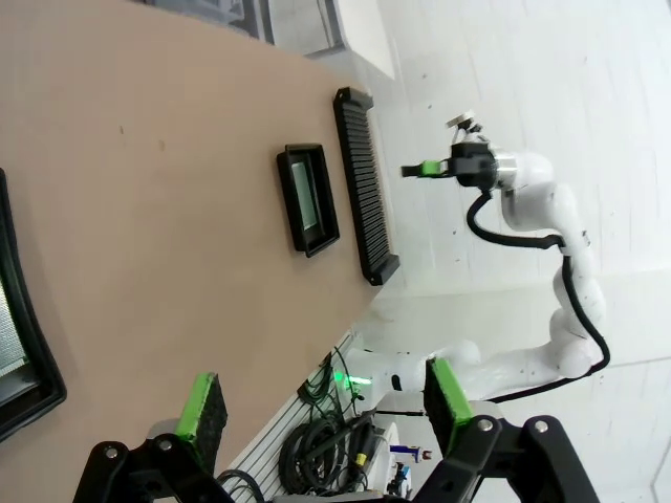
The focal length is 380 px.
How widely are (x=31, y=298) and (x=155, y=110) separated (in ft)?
0.804

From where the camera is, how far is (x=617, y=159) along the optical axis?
4.765 ft

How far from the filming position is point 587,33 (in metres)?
1.346

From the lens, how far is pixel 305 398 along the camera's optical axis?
0.888m

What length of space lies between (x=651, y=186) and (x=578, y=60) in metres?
0.724

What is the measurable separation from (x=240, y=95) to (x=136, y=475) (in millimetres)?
538

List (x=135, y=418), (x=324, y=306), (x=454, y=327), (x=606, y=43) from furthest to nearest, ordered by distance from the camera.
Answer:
(x=454, y=327) → (x=606, y=43) → (x=324, y=306) → (x=135, y=418)

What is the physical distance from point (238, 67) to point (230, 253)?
28.6 cm

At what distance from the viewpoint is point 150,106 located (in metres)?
0.368

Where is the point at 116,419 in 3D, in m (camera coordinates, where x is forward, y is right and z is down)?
(0.300, -0.207, 0.157)

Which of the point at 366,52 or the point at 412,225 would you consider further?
the point at 412,225

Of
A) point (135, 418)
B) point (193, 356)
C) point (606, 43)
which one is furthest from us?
point (606, 43)

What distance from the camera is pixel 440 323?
206.5cm

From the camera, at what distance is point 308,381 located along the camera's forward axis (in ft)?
2.950

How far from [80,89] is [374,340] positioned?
84.51 inches

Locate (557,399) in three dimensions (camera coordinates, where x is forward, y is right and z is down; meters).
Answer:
(1.870, 1.330, 0.853)

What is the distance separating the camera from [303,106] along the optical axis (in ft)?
2.302

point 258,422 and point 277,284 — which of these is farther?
point 277,284

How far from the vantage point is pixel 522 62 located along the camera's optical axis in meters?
1.545

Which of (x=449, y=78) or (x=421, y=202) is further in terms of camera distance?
(x=421, y=202)

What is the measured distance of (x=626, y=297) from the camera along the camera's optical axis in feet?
5.143

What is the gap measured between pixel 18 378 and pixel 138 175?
235mm

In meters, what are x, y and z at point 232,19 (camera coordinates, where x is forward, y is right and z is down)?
(1.745, -0.551, -1.293)
